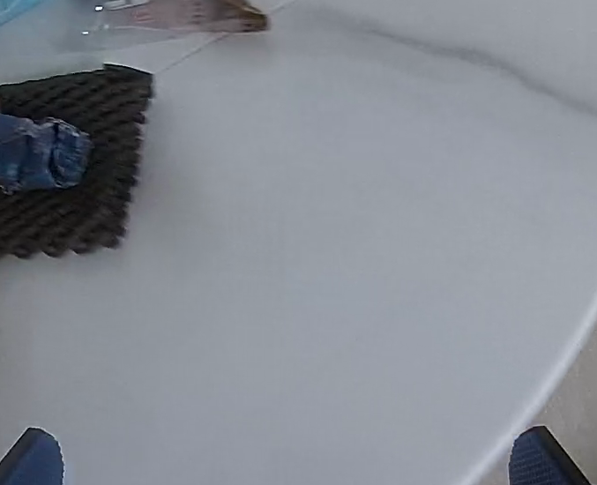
Input: The spot at x=108, y=416 or the spot at x=126, y=26: which one is nearer the camera?
a) the spot at x=108, y=416
b) the spot at x=126, y=26
Output: a
Input: The spot at x=503, y=293 is how far from the camera?
a) 21 centimetres
b) 15 centimetres
c) 11 centimetres
d) 30 centimetres
Output: a
Input: Who's farther from the camera here, the spot at x=589, y=319 or the spot at x=555, y=101?
a) the spot at x=589, y=319
b) the spot at x=555, y=101
Output: b
Input: depth of the spot at x=507, y=302
a) 21 centimetres
b) 15 centimetres
Output: a
Input: I'd like the distance from the camera to the spot at x=324, y=123.
a) 25 centimetres
b) 51 centimetres
c) 106 centimetres
Output: a
Input: How far is it from the spot at x=324, y=123 over to the spot at x=108, y=416?
a) 11 centimetres
b) 16 centimetres
Output: b
